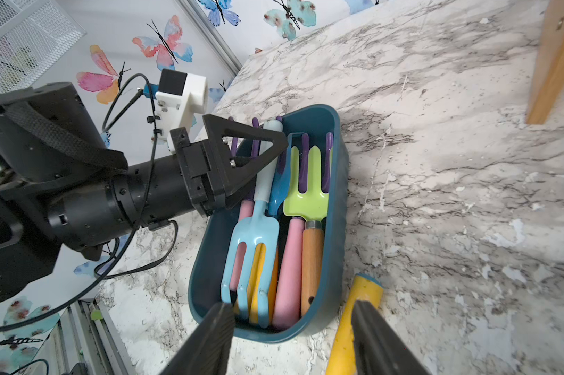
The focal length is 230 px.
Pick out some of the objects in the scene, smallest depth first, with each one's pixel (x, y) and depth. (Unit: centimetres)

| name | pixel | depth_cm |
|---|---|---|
| pink handle | [287, 305] | 21.6 |
| yellow marker | [253, 313] | 22.7 |
| wooden handle | [313, 239] | 23.7 |
| yellow marker | [259, 253] | 25.2 |
| green plastic fork | [312, 205] | 25.6 |
| teal plastic bin | [316, 120] | 30.0 |

